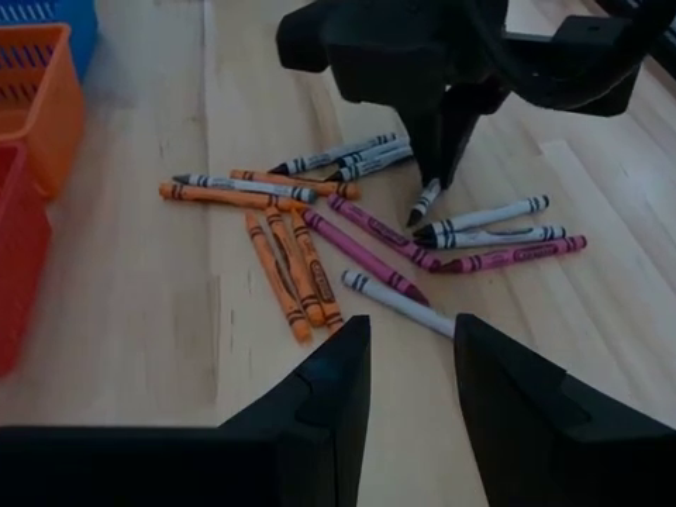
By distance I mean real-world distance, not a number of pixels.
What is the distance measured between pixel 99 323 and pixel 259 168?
134 millimetres

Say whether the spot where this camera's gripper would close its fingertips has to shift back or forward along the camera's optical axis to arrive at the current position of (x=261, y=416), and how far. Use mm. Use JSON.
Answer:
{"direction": "back", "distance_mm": 47}

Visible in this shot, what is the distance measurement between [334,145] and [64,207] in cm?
17.5

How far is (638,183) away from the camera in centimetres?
29.9

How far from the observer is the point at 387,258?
0.861ft

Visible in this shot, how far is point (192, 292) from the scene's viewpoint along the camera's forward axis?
0.253 m

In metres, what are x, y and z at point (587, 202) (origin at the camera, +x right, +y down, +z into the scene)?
(0.163, -0.034, 0.290)

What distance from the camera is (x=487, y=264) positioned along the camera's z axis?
25.5cm

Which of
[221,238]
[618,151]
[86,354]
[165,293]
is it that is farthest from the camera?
[618,151]

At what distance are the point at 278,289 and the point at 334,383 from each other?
178 mm

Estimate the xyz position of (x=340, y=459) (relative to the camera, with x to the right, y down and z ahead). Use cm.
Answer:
(0.0, 3.0, 6.5)

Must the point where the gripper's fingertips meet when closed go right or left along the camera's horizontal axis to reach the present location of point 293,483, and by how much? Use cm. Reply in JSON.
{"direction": "left", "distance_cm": 2.1}

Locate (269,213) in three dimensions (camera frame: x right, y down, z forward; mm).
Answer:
(-40, -24, 277)

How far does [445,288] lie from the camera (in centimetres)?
25.2

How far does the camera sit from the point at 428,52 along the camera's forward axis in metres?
0.169

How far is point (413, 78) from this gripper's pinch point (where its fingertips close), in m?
0.114

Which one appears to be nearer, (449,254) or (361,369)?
(361,369)

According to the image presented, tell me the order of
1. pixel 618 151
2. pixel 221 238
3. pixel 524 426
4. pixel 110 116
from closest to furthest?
pixel 524 426 → pixel 221 238 → pixel 618 151 → pixel 110 116

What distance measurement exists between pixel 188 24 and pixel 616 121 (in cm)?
37.0

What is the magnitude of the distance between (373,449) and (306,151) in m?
0.199

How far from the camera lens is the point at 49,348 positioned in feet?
0.769

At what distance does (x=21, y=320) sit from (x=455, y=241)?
231 mm

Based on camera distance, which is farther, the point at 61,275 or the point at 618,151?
the point at 618,151

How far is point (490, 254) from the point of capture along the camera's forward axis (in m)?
0.259

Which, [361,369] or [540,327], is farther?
[540,327]

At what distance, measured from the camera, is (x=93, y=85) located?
36.5 centimetres

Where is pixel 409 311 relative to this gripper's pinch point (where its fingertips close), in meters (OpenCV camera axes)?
(0.020, 0.011, 0.128)
